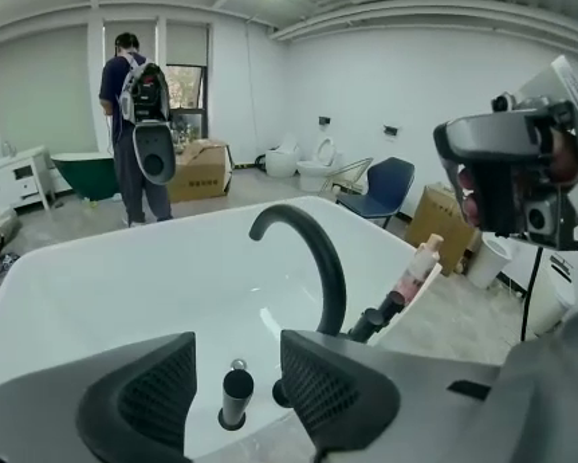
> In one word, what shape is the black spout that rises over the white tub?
Curved
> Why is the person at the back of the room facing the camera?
The person isn't facing the camera; their back is turned to it.
> I want to know how far the faucet located at x=330, y=270 is from the camera. [metres] Round it. Number only.
0.2
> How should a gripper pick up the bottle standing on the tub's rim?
Grip its body gently, keeping it upright.
> quick q: the spot at pixel x=317, y=62 farther from cam than the spot at pixel x=279, y=297?
yes
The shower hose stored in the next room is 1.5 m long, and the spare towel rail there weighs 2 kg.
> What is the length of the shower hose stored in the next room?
The shower hose is 1.5 m long.
> From the camera's point of view, which is nearer: the spot at pixel x=275, y=167 or the spot at pixel x=117, y=195?
spot at pixel x=117, y=195
